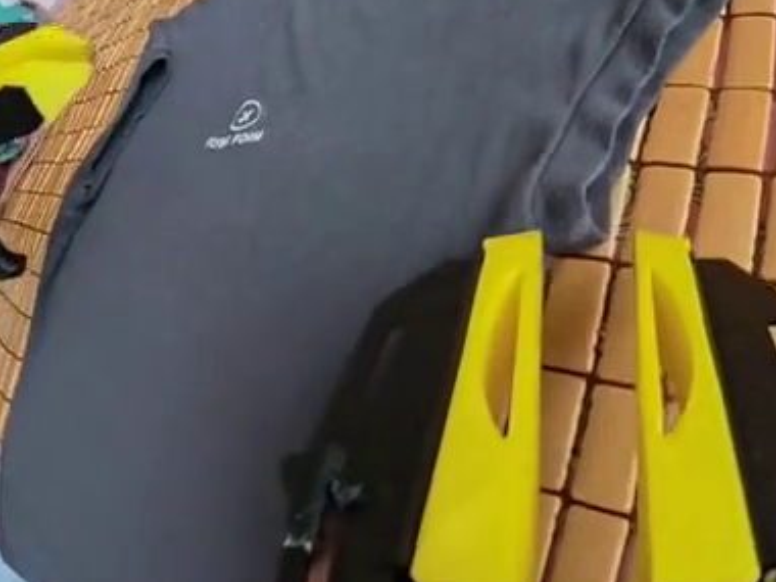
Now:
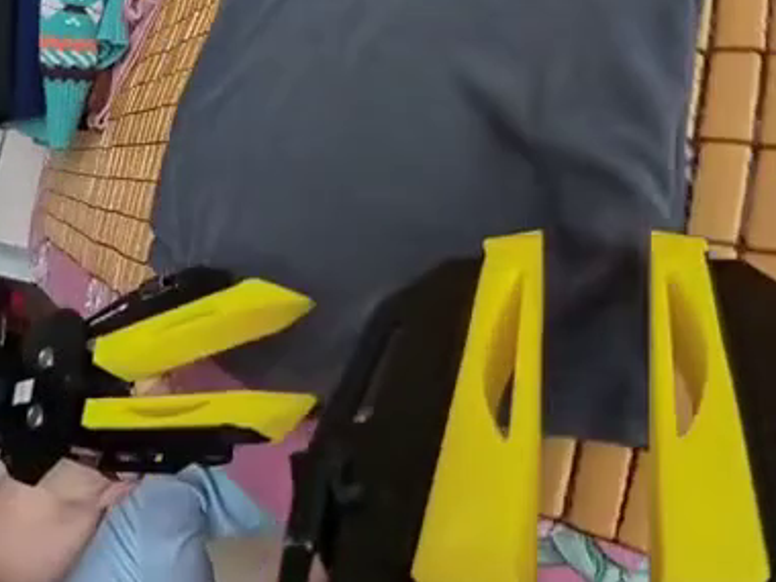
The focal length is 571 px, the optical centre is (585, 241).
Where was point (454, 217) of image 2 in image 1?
[260, 488]
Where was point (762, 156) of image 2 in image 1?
[575, 509]
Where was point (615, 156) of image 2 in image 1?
hidden
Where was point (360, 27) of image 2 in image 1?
[204, 218]
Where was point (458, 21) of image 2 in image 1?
[287, 247]
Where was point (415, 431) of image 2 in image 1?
on the gripper
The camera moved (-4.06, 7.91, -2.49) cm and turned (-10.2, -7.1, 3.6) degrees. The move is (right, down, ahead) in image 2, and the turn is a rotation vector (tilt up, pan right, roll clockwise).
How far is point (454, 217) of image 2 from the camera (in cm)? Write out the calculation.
Match in image 1: (260, 488)
Lens distortion: too large to triangulate
Depth: about 24.9 cm
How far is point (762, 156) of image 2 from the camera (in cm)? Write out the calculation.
Match in image 1: (575, 509)
Lens distortion: too large to triangulate
Depth: about 19.3 cm
